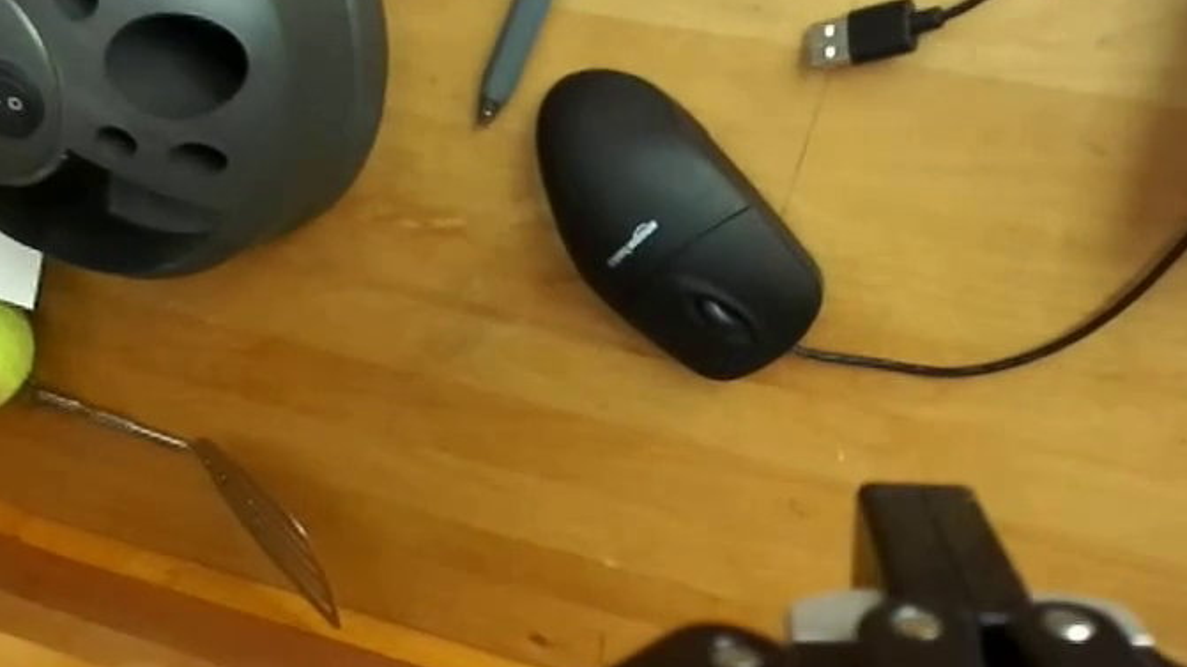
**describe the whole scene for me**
It's a view down onto a wooden surface with a black corded mouse near the middle, and a grey pen and a black USB plug near the top edge. On the left there's a dark grey object with round recesses, part of something yellow-green, and a thin metal utensil below. The black gripper shows at the bottom right.

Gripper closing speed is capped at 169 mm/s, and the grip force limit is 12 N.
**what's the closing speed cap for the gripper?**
It's capped at 169 mm/s.

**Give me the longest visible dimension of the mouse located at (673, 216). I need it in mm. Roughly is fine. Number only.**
106

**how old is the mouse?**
Can't tell from a photo.

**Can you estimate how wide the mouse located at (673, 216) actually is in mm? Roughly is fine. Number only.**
57

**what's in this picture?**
A wooden surface with a black wired mouse, a USB plug, a grey pen, a metal utensil and a dark grey object with round recesses, plus part of a gripper at the bottom.

